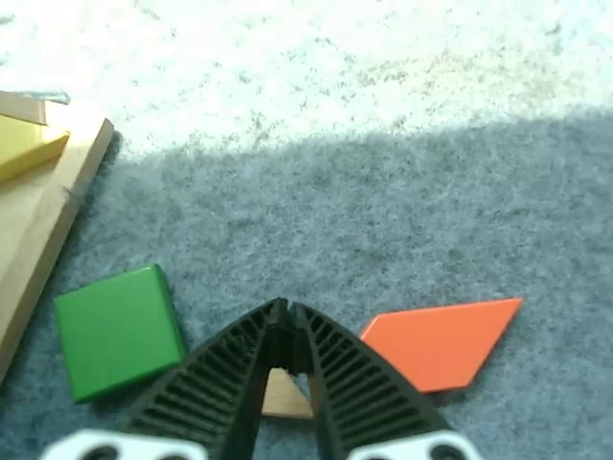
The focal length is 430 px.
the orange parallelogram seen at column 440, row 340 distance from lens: 14 cm
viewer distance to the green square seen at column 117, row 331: 14 cm
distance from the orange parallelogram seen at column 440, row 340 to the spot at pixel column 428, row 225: 4 cm
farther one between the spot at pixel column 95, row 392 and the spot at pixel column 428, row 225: The spot at pixel column 428, row 225
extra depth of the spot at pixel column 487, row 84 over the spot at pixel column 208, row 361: 7 cm
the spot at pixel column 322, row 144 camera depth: 17 cm
